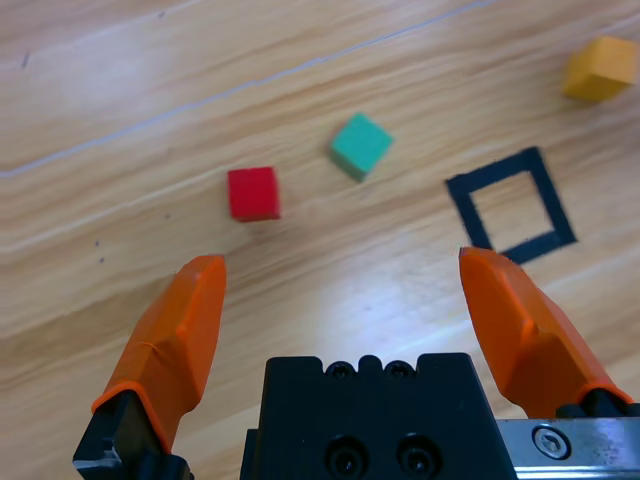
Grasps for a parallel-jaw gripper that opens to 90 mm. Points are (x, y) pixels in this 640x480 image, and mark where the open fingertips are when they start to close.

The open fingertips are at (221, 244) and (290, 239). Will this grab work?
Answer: No

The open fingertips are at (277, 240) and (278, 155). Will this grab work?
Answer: Yes

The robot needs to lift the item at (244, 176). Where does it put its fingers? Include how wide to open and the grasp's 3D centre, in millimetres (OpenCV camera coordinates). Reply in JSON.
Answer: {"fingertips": [[223, 200], [291, 197]], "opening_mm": 62, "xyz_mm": [-56, -40, 358]}

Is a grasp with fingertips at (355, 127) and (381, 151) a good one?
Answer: No

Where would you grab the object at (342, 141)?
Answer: [[331, 132], [384, 173]]

